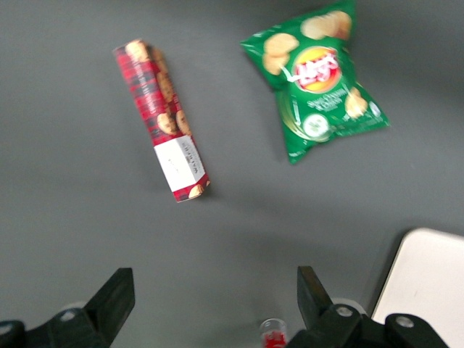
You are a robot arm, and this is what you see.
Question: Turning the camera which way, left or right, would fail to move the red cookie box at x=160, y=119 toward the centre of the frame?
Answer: Right

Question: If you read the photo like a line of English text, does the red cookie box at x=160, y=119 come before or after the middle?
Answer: Before

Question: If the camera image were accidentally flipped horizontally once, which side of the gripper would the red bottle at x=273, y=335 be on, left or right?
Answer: Left

